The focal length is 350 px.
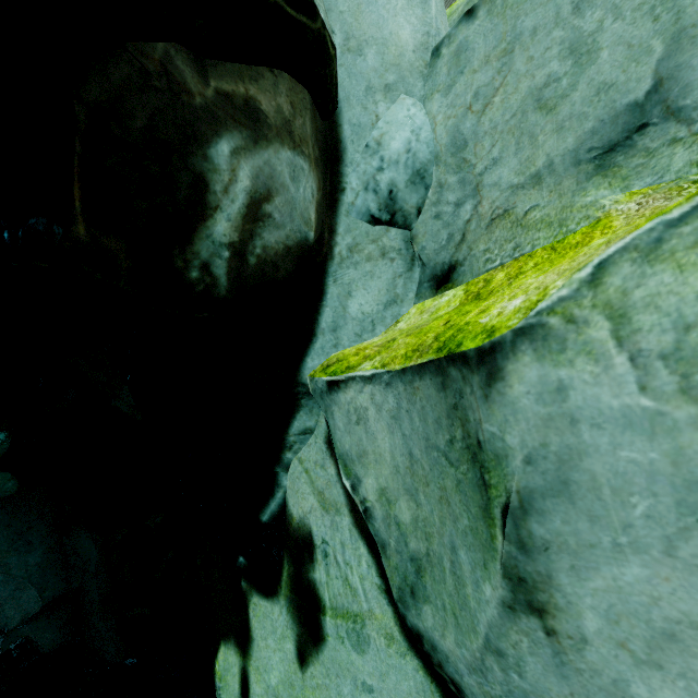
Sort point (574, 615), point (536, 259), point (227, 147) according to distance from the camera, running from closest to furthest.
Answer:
point (574, 615) → point (227, 147) → point (536, 259)

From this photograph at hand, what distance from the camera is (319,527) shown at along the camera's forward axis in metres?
1.95

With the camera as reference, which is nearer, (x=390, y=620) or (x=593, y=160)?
(x=593, y=160)

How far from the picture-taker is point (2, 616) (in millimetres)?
13438

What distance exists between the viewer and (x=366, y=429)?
4.01ft

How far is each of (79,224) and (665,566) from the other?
4.99ft

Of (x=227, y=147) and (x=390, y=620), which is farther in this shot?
(x=390, y=620)

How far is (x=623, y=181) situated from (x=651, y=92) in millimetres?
248

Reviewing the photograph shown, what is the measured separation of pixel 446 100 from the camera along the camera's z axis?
1445 millimetres

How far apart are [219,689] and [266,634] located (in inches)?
28.4

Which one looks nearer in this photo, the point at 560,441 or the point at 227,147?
the point at 560,441

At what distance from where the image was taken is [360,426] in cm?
125

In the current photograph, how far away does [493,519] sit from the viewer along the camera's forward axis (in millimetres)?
792

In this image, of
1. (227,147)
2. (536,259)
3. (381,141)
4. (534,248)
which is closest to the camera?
(227,147)

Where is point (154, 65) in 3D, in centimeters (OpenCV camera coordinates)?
(-50, -73, 90)

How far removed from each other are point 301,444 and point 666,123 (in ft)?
6.59

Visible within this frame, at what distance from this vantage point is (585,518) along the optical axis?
25.9 inches

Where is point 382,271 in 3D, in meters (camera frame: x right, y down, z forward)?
(0.16, -0.37, 1.65)

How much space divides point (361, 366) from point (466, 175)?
910 mm

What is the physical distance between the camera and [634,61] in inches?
41.3

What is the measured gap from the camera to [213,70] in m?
1.01

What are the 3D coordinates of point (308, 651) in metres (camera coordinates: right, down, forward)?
(-0.22, 1.62, 1.87)

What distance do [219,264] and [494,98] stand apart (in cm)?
121
